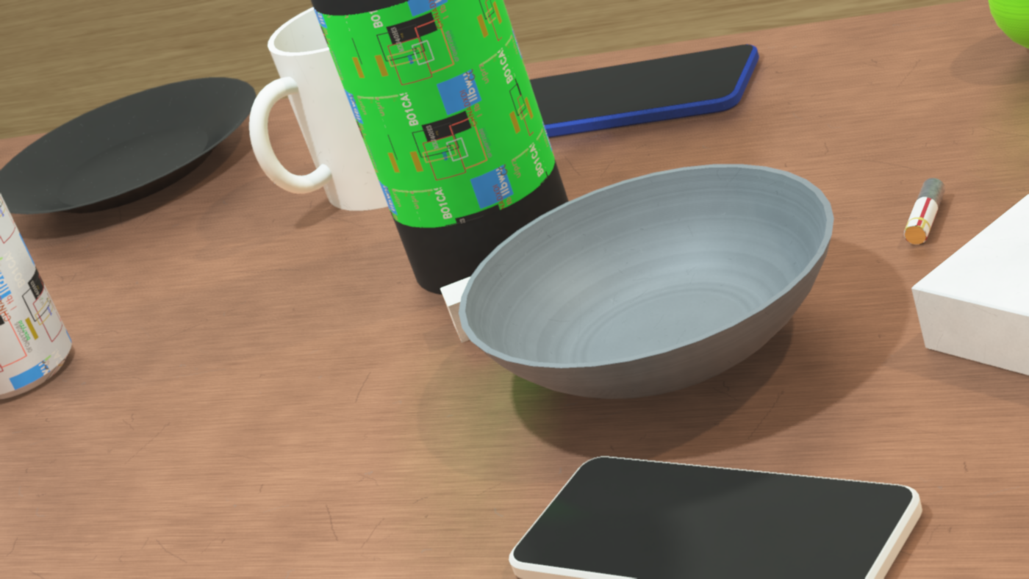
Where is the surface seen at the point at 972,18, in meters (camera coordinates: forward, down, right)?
(1.040, -0.151, 0.255)

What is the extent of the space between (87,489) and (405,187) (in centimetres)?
20.9

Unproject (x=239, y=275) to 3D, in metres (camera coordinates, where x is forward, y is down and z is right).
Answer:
(1.041, -0.008, -0.153)

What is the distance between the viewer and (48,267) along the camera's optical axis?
1137 mm

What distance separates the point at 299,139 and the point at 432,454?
43.3 cm

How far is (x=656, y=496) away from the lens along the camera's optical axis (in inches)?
28.29

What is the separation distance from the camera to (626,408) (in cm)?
79.6

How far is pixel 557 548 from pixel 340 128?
1.305 ft

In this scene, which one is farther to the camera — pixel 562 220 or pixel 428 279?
pixel 428 279

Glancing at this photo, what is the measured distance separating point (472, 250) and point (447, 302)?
0.143 ft

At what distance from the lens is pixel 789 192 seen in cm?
83.8

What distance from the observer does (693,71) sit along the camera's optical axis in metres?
1.074

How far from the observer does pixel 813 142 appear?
37.97 inches

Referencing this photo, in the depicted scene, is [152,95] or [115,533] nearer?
[115,533]

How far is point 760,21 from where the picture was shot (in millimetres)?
3500

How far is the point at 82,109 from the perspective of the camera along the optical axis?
429.7 centimetres

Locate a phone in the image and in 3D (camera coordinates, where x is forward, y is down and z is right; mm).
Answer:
[644, 90], at (1071, -114, 75)

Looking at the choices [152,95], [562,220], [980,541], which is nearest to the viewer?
[980,541]
